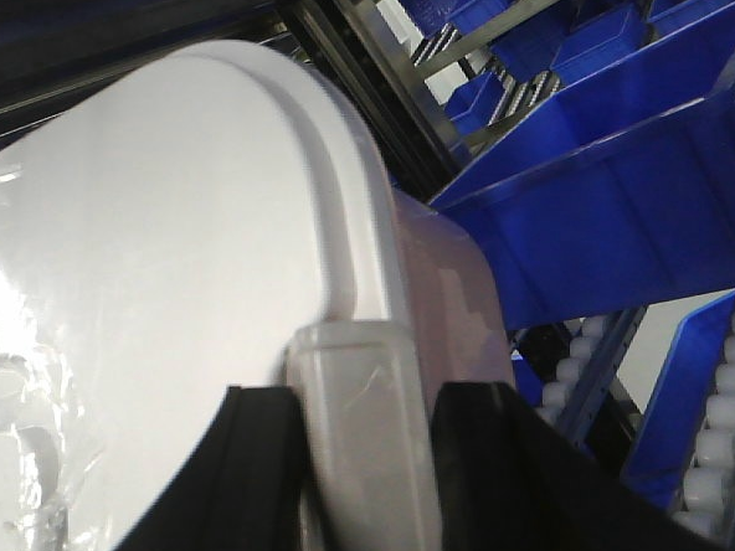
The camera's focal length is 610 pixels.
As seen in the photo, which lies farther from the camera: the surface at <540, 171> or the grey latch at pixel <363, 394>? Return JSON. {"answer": "surface at <540, 171>"}
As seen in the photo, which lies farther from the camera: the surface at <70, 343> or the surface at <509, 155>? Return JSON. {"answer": "surface at <509, 155>"}
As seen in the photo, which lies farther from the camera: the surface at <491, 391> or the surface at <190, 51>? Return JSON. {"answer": "surface at <190, 51>"}
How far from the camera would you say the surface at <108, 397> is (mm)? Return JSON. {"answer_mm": 158}
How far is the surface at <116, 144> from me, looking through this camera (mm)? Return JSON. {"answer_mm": 173}
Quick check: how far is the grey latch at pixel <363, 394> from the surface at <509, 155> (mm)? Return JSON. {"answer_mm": 794}
